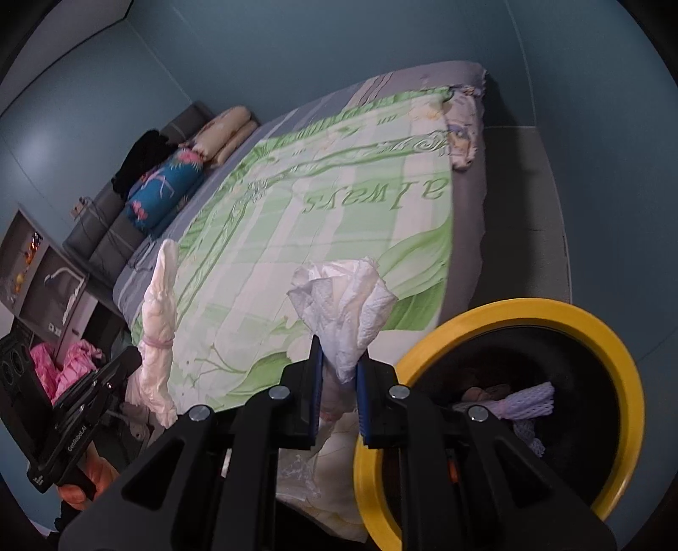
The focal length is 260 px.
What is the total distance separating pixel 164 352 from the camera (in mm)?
152

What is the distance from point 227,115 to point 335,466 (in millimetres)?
2292

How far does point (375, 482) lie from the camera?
0.561ft

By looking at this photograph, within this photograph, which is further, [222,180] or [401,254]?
[222,180]

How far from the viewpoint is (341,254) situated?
454 mm

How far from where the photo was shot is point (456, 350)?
22.3 centimetres

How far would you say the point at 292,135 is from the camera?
1.011 metres

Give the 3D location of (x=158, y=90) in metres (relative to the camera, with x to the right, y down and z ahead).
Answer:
(-1.758, -1.810, 1.579)

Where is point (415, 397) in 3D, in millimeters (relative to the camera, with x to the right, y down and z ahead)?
(25, 40, 76)

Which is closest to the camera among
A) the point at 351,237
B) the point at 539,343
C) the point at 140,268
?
the point at 539,343

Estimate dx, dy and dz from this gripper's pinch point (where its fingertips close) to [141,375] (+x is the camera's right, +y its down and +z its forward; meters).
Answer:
(-0.143, 0.036, 0.008)

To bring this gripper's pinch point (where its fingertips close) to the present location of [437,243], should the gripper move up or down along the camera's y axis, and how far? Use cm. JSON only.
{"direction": "up", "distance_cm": 8.5}

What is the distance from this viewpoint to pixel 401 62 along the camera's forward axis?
1.124 meters

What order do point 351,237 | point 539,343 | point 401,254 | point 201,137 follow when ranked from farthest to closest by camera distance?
point 201,137
point 351,237
point 401,254
point 539,343

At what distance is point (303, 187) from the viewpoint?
671 mm

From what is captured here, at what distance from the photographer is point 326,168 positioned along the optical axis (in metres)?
0.670

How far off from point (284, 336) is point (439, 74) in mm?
1222

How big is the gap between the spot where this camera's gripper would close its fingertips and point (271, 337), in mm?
319

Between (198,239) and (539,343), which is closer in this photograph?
(539,343)

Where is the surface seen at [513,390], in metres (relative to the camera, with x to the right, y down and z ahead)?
(0.243, 0.160, 0.277)

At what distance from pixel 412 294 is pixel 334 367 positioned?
0.265 m

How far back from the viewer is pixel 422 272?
36.1cm

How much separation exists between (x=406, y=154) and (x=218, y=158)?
1.643m

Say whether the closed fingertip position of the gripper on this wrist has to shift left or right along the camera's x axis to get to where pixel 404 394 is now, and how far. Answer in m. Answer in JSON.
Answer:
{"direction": "right", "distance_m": 0.021}

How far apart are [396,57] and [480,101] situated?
0.798 metres

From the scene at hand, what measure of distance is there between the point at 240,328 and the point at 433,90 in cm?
88.9

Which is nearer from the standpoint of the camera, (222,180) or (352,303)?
(352,303)
